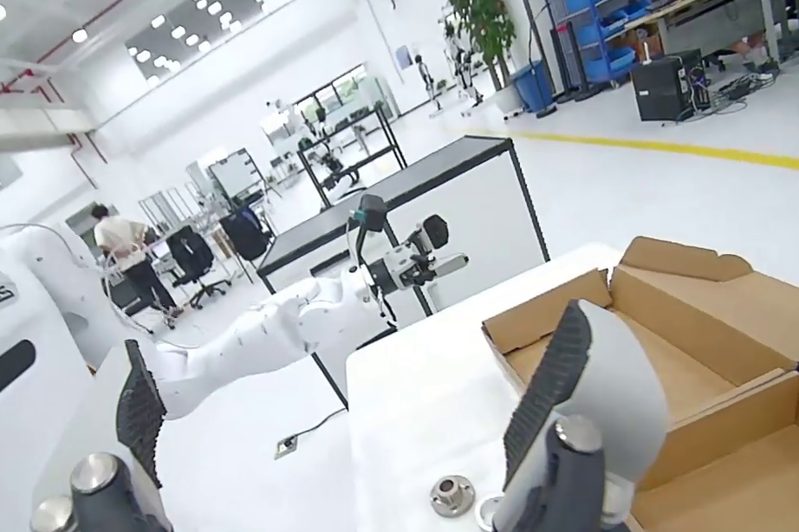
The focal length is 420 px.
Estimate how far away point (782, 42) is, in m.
2.824
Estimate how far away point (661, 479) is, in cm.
40.4
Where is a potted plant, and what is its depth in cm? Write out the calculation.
Pixel: (482, 16)
Endpoints: (468, 36), (508, 14)
Size in pixels = sqrt((508 - 468)**2 + (36 - 14)**2) = 46 px
Actual size ~ 43.2 cm
Depth = focal length * actual size / size in pixels = 420 * 43.2 / 46 = 394.4 cm
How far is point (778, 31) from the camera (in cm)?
280.1
